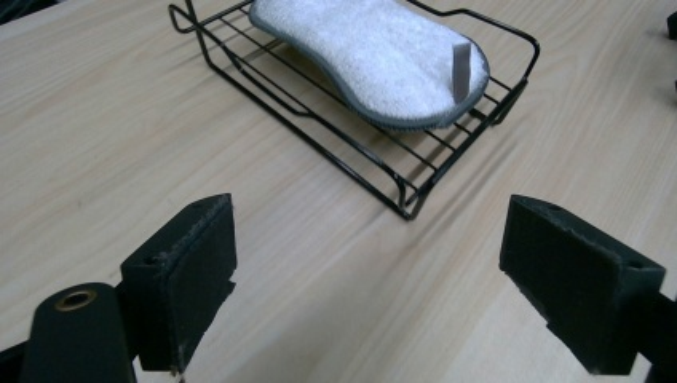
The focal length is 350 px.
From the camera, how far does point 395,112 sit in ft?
0.62

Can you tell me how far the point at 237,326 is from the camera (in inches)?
6.73

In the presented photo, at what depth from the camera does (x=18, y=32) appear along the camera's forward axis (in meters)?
0.28

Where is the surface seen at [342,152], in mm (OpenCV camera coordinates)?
(2, -26, 230)

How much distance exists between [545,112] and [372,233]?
0.17m

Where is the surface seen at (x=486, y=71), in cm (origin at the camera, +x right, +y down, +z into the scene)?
(8.9, -7.3, 20.9)

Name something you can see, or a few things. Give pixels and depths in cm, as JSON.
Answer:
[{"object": "white sponge", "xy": [376, 55], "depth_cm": 20.4}]

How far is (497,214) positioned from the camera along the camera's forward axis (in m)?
0.21

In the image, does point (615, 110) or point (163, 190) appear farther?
point (615, 110)

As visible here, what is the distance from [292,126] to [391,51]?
0.264 ft

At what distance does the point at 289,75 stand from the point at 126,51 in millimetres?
134

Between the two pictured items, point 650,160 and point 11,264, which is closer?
point 11,264

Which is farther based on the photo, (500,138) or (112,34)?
(112,34)

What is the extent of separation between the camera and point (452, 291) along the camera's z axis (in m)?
0.19

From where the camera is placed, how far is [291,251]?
193mm

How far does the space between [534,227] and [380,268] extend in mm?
114

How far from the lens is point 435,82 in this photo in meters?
0.20

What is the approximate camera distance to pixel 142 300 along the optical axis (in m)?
0.06
